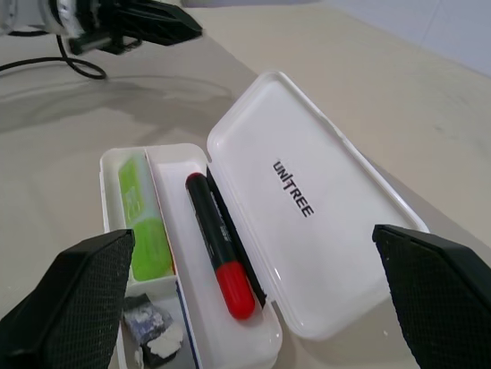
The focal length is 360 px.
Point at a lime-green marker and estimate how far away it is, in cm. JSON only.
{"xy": [151, 255], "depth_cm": 22.3}
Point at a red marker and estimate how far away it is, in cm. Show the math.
Location: (230, 273)
Opposite edges: (207, 250), (231, 242)
Apparent span = √((231 - 207)² + (250 - 242)²) = 25 px
True span ≈ 1.7 cm
Depth = focal length × true span / apparent span = 360 × 1.7 / 25 = 24.5 cm
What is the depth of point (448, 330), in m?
0.069
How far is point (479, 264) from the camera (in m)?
0.070
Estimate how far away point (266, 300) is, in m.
0.225
